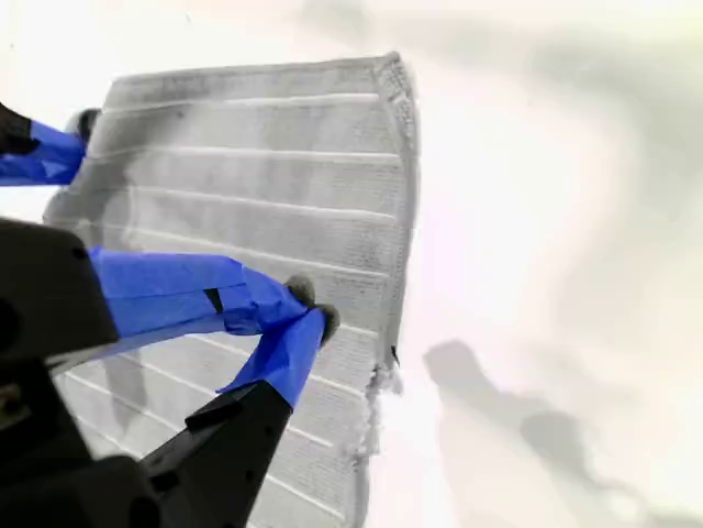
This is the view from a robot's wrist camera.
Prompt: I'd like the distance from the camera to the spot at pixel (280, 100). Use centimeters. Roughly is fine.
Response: Approx. 22 centimeters.

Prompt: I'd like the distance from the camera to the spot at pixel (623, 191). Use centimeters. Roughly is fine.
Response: Approx. 14 centimeters.

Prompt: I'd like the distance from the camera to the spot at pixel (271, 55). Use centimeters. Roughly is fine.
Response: Approx. 24 centimeters.

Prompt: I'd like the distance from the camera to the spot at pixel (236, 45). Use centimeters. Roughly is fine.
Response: Approx. 25 centimeters.

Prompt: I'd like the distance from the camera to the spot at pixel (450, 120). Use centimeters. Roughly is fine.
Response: Approx. 18 centimeters.

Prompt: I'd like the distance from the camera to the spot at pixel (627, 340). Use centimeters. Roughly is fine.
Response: Approx. 14 centimeters.

